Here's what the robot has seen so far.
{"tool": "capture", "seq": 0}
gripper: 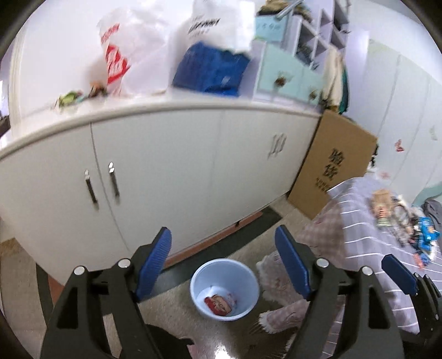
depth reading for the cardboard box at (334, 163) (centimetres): 101
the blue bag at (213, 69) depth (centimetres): 54
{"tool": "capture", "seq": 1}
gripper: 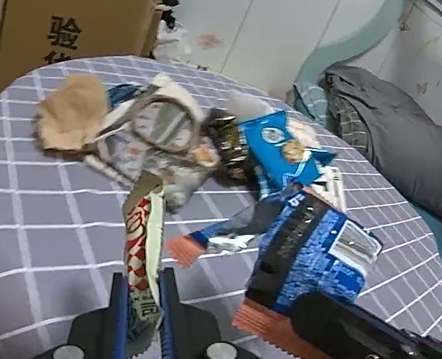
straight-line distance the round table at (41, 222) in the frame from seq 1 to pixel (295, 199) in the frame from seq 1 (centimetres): 15
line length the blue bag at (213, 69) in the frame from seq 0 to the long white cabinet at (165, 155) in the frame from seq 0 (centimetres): 39
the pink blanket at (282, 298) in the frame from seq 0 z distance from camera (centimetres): 51
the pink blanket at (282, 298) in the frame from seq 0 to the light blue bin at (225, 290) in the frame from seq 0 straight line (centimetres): 32
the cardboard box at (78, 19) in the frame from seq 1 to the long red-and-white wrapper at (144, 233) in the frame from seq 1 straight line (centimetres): 108
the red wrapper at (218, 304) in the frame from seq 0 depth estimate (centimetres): 65
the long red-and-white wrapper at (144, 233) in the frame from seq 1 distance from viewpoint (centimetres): 12
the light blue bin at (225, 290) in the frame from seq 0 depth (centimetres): 72
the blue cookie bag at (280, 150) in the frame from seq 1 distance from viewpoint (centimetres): 34
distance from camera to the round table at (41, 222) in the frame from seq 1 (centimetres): 21
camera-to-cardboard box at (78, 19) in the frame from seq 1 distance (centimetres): 99
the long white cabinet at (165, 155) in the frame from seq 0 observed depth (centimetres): 46
